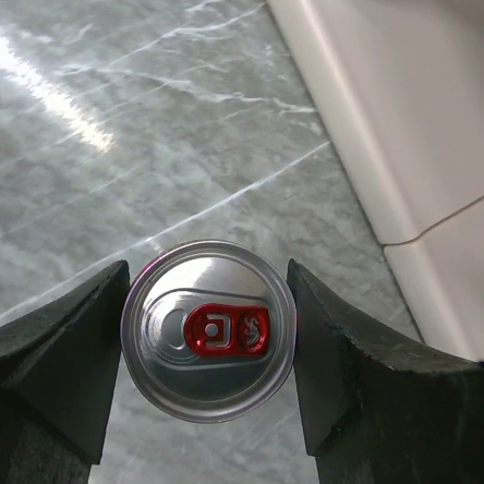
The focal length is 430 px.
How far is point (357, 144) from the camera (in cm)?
26.4
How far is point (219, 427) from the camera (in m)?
0.264
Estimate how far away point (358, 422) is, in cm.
7.0
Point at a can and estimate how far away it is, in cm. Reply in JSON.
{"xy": [209, 315], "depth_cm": 12.4}
